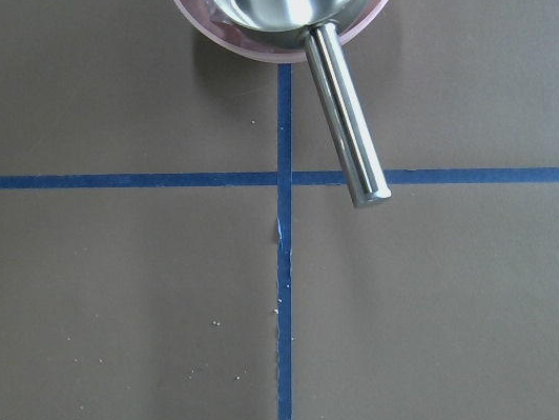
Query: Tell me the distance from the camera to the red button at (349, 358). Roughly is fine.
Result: not visible
Query: What's the camera depth reading for pixel (122, 212)? Roughly is fine.
Result: roughly 0.36 meters
Query: Quick one: depth of pixel (500, 316)? Roughly is fine.
Result: roughly 0.34 meters
